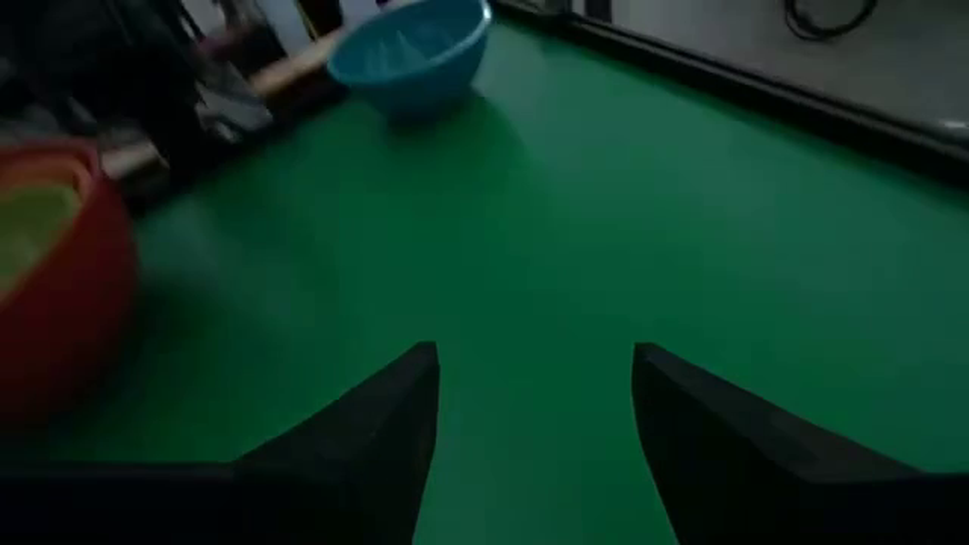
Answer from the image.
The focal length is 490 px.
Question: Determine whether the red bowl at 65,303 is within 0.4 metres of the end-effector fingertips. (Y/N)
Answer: Y.

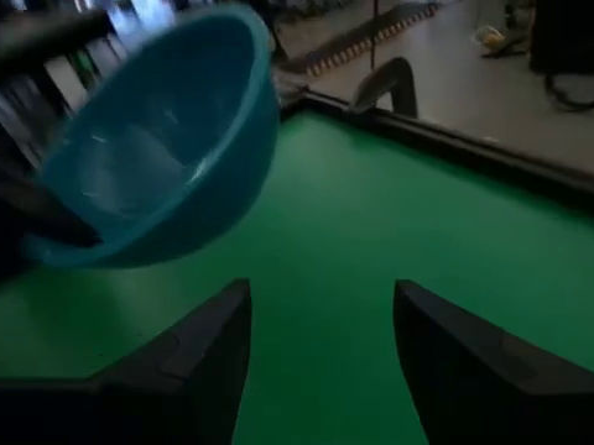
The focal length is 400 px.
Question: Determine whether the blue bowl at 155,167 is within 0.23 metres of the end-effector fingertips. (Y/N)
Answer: Y.

